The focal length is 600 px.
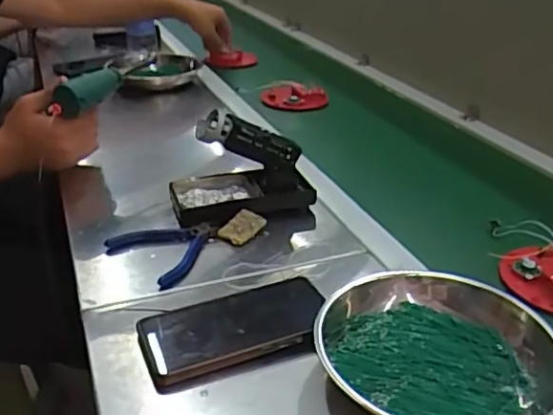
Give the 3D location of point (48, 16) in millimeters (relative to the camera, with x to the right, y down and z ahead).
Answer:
(-524, -437, 1366)

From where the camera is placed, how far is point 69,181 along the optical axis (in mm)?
858

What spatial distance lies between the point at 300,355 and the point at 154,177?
0.899 meters

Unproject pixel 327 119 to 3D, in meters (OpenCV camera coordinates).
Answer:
(0.095, -0.165, 1.112)

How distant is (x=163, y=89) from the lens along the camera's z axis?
1204 millimetres

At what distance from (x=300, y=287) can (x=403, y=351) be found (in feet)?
0.408

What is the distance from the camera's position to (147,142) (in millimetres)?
1280

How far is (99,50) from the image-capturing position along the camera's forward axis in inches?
63.92

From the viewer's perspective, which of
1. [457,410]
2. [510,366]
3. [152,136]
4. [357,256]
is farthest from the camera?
[152,136]

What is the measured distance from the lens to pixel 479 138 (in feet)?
3.346

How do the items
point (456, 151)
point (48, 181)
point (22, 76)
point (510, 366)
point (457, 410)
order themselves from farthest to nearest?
point (22, 76) → point (456, 151) → point (48, 181) → point (510, 366) → point (457, 410)

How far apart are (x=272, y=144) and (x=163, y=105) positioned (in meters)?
0.568

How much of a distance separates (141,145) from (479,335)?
0.932 m

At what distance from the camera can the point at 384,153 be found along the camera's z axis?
3.518 feet

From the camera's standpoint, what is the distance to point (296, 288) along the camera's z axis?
564mm

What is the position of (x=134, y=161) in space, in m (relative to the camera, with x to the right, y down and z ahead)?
(-0.312, -0.102, 1.306)

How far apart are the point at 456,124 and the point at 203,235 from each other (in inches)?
22.48

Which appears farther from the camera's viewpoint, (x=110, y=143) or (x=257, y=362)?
(x=110, y=143)

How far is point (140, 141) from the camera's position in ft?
4.189

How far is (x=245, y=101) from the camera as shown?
1.197 meters

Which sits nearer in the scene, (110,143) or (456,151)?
(456,151)

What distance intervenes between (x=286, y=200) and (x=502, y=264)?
256 millimetres

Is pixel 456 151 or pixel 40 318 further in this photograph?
pixel 456 151
